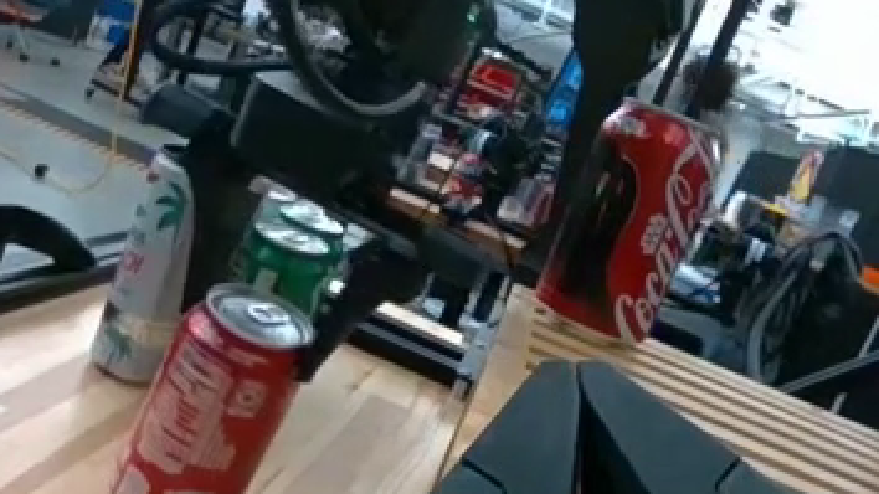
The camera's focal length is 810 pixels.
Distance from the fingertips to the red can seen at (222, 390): 31.7cm.
